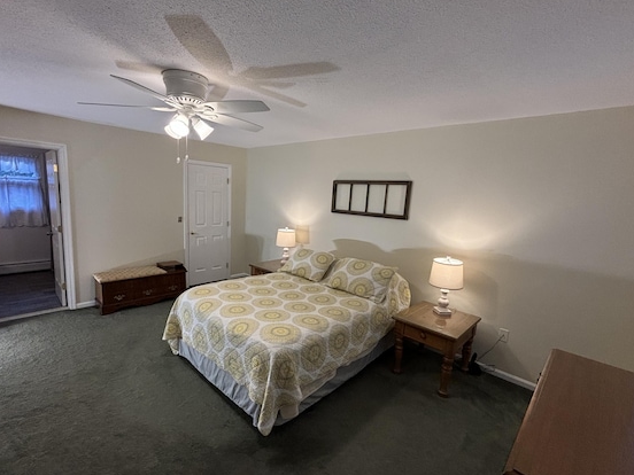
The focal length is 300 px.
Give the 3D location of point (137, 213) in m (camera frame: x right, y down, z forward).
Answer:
(-2.46, -0.32, 4.04)

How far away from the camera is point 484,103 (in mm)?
2312

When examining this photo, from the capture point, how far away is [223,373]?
2.28 meters

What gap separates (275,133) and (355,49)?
2.40m

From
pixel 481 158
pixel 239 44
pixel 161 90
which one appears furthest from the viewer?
pixel 481 158

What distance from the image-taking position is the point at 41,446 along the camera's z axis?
1742mm

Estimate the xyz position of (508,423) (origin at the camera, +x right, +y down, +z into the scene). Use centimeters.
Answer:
(138, 135, 218)

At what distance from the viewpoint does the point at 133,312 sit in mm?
3662

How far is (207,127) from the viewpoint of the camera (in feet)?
7.75

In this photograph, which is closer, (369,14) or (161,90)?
(369,14)

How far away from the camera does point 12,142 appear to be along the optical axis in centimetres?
312

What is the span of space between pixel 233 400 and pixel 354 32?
8.02ft

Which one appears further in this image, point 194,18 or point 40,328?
point 40,328

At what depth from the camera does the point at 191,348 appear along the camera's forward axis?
2.58 m

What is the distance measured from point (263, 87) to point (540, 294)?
279cm

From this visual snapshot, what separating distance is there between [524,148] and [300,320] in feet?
7.71

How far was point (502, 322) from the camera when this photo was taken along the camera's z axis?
2728 millimetres

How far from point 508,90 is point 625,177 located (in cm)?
109

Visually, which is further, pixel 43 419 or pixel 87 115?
pixel 87 115

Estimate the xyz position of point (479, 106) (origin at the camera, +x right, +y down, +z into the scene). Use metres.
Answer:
(1.27, -1.03, 2.37)

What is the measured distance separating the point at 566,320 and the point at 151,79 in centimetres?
367

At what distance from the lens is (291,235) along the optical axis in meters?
4.11

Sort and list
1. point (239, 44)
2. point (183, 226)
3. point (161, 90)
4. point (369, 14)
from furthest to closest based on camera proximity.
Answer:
point (183, 226)
point (161, 90)
point (239, 44)
point (369, 14)
